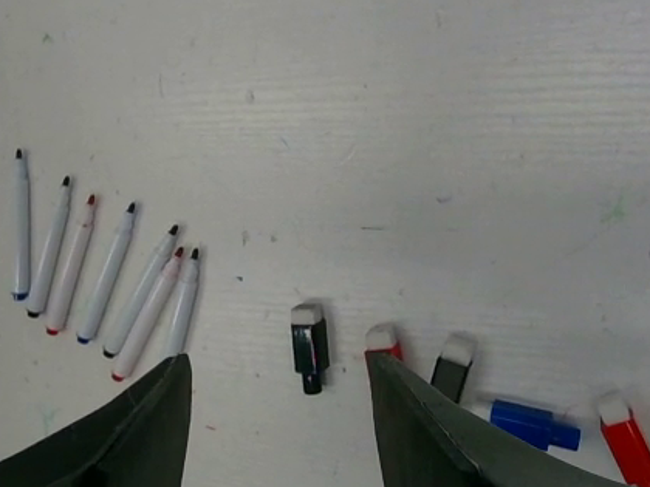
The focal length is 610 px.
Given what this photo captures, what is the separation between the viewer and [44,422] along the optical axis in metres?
0.36

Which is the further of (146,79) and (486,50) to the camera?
(146,79)

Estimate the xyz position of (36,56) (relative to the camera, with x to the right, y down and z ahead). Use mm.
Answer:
(-158, -102, 324)

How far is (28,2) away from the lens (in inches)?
12.66

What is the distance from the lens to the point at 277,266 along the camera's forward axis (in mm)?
282

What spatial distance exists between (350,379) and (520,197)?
0.11 metres

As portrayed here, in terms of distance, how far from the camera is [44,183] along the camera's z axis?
1.094ft

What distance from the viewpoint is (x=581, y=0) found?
22.2 centimetres

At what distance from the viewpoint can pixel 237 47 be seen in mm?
276

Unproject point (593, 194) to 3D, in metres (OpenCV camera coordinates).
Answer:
(0.098, -0.018, 0.228)

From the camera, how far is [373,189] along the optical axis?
0.852 ft

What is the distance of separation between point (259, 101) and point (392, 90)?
6.2 centimetres

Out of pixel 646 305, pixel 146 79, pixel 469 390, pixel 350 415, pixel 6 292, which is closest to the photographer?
pixel 646 305

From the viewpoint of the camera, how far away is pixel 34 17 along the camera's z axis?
0.32 meters

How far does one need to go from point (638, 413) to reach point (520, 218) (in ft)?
0.28

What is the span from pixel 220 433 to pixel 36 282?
0.14 metres

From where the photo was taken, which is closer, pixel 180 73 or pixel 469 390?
pixel 469 390

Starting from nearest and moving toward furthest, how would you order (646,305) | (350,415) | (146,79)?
(646,305)
(350,415)
(146,79)

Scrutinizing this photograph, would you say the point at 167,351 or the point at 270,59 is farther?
the point at 167,351

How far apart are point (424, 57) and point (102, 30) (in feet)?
0.55

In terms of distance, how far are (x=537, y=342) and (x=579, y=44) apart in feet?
0.37

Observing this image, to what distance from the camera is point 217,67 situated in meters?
0.28

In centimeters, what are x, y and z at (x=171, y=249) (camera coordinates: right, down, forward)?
(-7.8, 0.3, 30.3)
